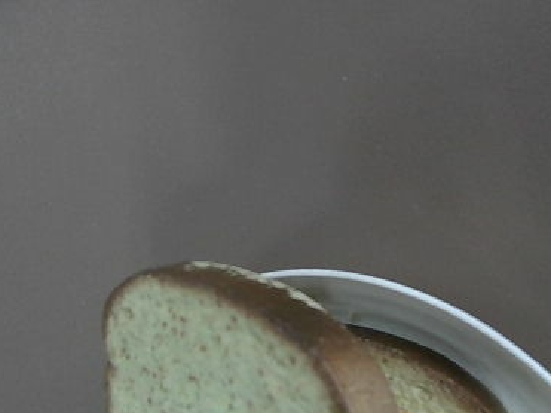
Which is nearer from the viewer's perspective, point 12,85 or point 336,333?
point 336,333

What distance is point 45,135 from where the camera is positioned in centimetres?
31.1

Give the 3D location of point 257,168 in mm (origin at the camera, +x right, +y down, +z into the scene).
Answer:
(-7, -14, 258)

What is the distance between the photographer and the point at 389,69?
0.753ft

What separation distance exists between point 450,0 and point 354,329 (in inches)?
4.40

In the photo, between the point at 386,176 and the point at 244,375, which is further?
the point at 386,176

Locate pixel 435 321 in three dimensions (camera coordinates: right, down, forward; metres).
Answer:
(0.049, 0.035, 0.211)

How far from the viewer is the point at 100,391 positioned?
308 mm

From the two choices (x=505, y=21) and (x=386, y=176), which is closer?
(x=505, y=21)

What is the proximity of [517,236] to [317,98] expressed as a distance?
83 mm

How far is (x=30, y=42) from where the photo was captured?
1.016 ft

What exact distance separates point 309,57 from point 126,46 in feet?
0.278

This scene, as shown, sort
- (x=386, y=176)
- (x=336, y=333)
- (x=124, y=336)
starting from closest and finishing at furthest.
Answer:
1. (x=336, y=333)
2. (x=124, y=336)
3. (x=386, y=176)

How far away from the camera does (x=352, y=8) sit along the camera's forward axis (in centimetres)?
23.4

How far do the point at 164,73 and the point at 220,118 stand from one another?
0.033m

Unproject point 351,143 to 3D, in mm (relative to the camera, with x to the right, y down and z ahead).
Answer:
(26, -22, 239)

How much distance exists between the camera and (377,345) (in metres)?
0.219

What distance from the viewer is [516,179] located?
21.3cm

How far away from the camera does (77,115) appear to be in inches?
11.80

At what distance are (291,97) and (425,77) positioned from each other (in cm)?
5.0

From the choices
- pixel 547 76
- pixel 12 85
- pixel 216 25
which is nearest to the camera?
pixel 547 76

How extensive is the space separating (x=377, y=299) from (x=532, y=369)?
4.9cm

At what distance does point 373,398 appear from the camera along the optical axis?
0.146m
